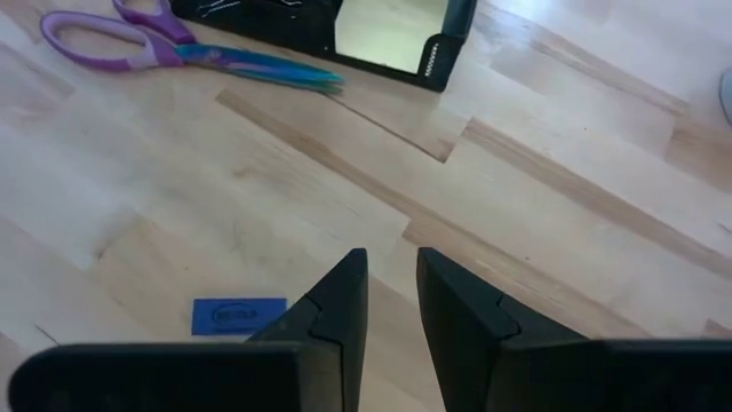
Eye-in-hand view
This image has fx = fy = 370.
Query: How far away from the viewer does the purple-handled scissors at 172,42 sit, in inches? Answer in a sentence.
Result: Relative to the camera, the purple-handled scissors at 172,42 sits at a depth of 10.3 inches.
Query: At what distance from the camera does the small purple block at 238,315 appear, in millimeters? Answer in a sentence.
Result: The estimated depth of the small purple block at 238,315 from the camera is 209 millimeters.
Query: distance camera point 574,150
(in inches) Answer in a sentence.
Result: Looking through the camera, point 574,150 is about 10.2 inches away.
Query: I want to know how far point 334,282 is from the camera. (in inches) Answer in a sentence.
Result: The distance from the camera to point 334,282 is 3.1 inches.
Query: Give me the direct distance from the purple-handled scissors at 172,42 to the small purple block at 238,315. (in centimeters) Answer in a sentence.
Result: A string stretched from the purple-handled scissors at 172,42 to the small purple block at 238,315 would measure 19.6 centimeters.
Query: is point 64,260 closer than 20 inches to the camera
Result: yes
